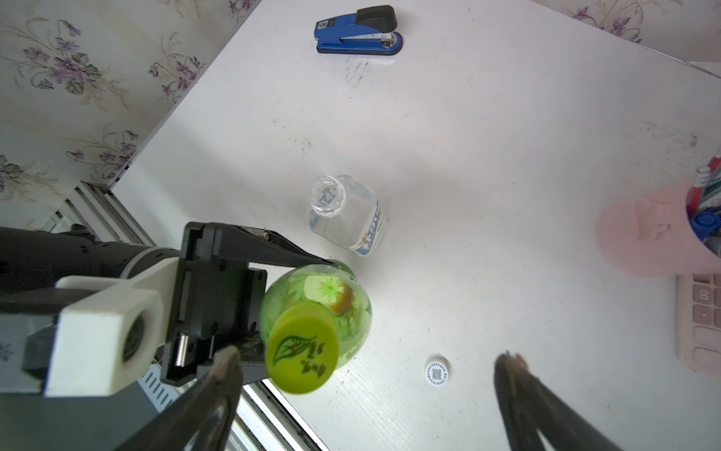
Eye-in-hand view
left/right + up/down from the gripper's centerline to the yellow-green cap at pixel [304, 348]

Left by 0.024 m, then up by 0.001 m

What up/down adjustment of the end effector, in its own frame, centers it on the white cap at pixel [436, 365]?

Down by 0.219 m

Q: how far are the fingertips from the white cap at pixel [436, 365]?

Approx. 0.288 m

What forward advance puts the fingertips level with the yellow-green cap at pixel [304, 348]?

Approx. 0.007 m

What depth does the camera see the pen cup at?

Approx. 0.282 m

